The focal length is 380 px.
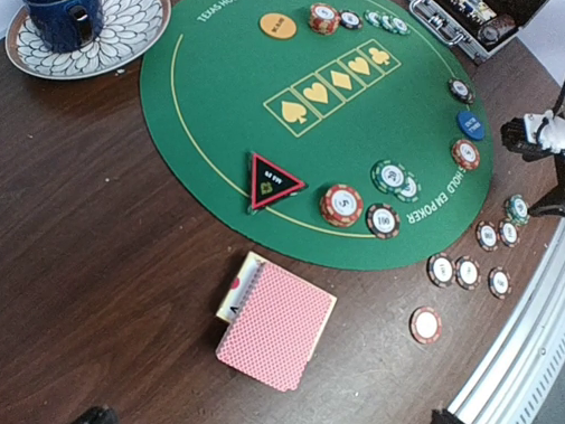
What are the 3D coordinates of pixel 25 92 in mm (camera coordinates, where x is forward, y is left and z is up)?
(357, 298, 147)

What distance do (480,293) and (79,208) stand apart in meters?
0.450

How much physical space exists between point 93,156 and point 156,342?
0.198 metres

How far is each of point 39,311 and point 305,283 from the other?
0.248m

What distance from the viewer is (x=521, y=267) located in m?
0.432

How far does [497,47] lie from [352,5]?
0.271 meters

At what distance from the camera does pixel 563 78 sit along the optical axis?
637mm

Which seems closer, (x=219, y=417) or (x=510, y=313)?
(x=219, y=417)

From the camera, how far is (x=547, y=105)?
23.39 inches

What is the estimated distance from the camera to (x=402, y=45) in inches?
20.46

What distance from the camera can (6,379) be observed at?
0.254 meters

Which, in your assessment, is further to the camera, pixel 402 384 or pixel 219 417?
pixel 402 384

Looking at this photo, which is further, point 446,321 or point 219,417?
point 446,321

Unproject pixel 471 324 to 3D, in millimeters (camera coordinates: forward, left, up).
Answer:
(384, -219, -126)

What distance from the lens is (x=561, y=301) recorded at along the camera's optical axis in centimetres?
43.1

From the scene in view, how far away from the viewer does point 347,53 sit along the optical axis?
1.577 ft

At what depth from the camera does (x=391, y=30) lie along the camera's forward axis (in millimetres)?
525

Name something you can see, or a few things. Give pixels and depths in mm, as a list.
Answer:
- triangle marker (274,180): 372 mm
- yellow disc (276,26): 466 mm
- blue cup (63,3): 302 mm
- pink-backed cards (275,326): 299 mm
- open case (480,12): 602 mm
